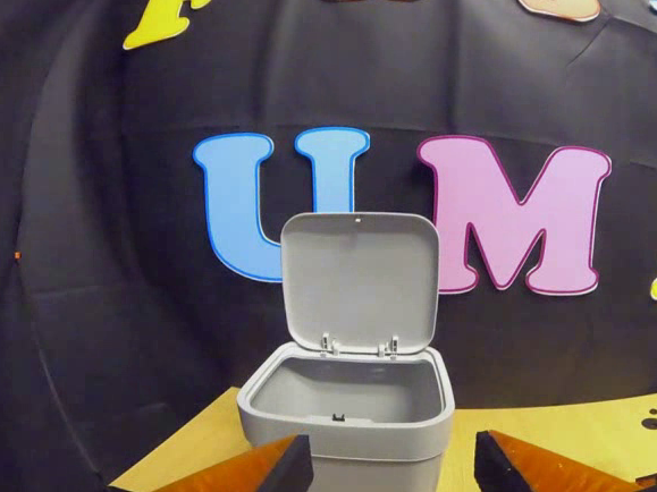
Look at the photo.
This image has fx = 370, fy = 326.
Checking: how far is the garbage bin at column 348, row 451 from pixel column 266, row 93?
0.641 metres.

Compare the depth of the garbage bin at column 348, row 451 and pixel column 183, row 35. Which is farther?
Pixel column 183, row 35.

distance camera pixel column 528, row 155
0.542 metres.

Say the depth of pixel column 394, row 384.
0.462 metres.

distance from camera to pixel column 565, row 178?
0.526 metres.

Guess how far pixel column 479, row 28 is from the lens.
0.523 metres.

